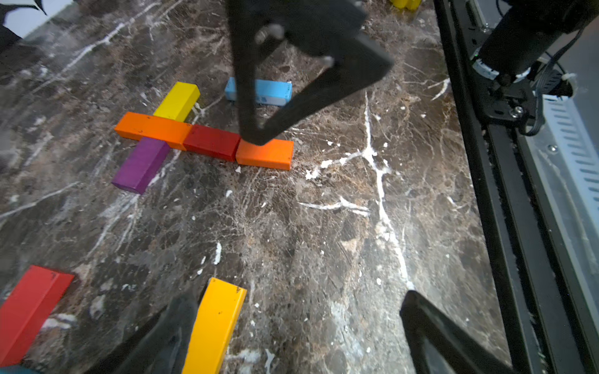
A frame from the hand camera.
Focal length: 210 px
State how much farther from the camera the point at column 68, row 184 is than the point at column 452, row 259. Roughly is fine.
Compared with the point at column 452, row 259, the point at column 68, row 184 is farther from the lens by 4 centimeters.
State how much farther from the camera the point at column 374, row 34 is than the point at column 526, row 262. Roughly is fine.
Compared with the point at column 526, row 262, the point at column 374, row 34 is farther from the lens by 17 centimeters.
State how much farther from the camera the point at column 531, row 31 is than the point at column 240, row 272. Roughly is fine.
Compared with the point at column 240, row 272, the point at column 531, row 31 is farther from the lens by 6 centimeters.
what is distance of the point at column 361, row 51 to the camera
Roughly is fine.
The camera sees the point at column 361, row 51 at a depth of 8 centimeters.
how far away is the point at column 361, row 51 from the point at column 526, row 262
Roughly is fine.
The Euclidean distance from the point at column 526, row 262 to the point at column 361, row 51 measures 25 centimeters.
